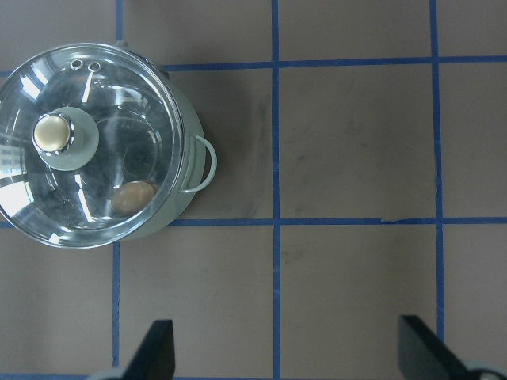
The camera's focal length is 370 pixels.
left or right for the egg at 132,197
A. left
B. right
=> A
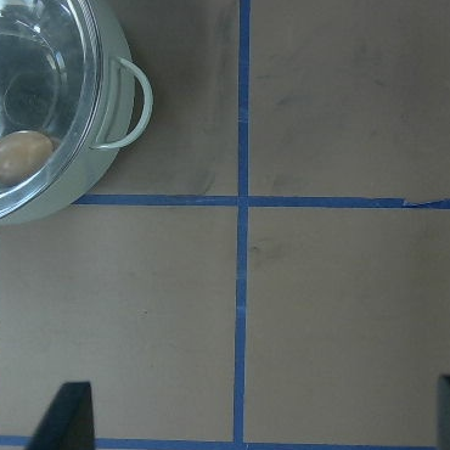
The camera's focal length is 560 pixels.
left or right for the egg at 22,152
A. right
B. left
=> B
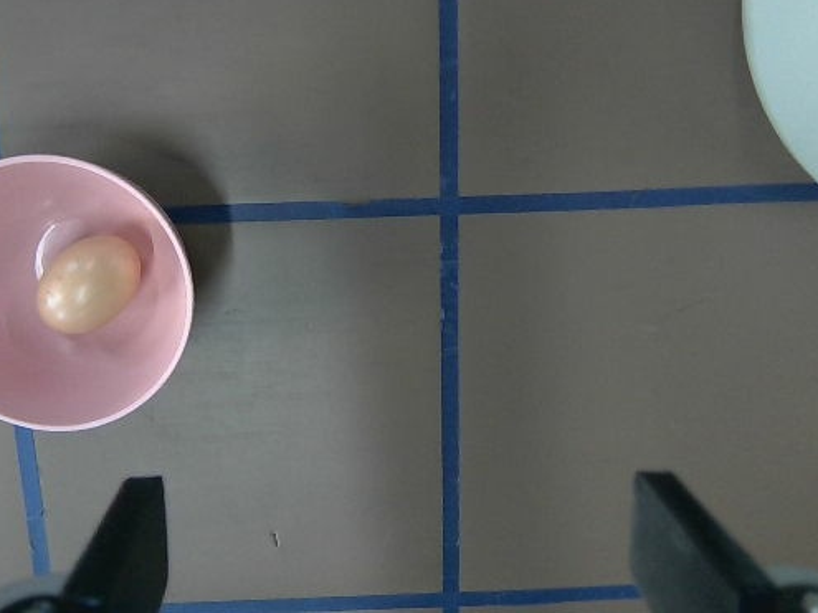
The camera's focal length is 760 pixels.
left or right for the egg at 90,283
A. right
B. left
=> B
